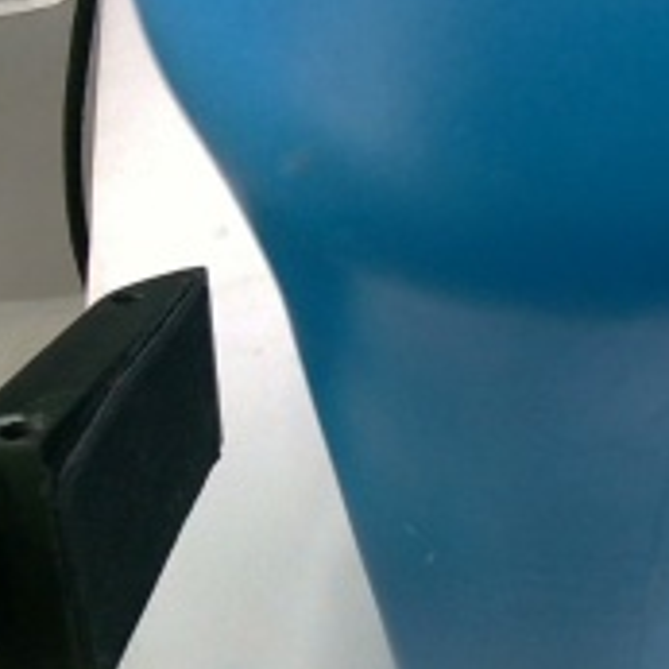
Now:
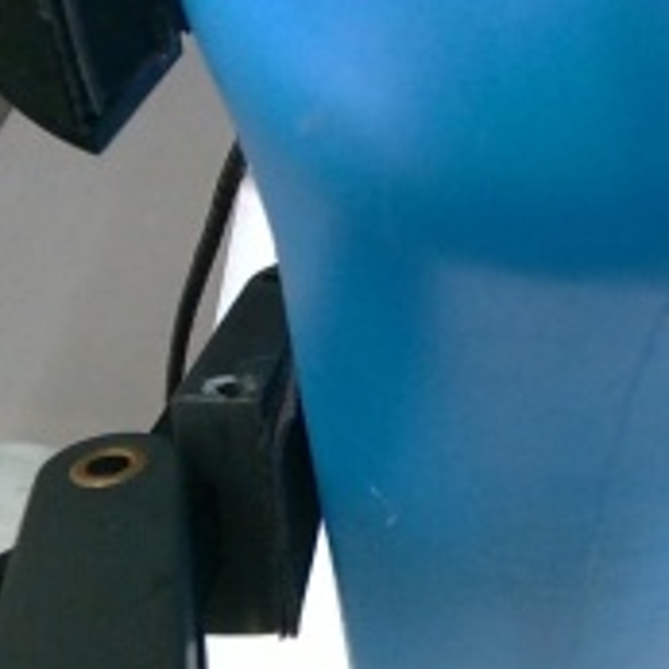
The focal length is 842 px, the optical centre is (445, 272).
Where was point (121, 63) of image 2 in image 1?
moved
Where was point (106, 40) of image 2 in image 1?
moved
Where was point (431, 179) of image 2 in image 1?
moved
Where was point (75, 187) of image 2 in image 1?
out of view
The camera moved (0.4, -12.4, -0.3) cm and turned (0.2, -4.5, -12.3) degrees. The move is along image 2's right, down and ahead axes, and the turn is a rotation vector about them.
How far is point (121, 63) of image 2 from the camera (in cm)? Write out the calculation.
In image 1: it moved, so can't triangulate
Estimated depth ≈ 6.4 cm
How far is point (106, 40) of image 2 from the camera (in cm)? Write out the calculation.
In image 1: it moved, so can't triangulate
Estimated depth ≈ 6.0 cm
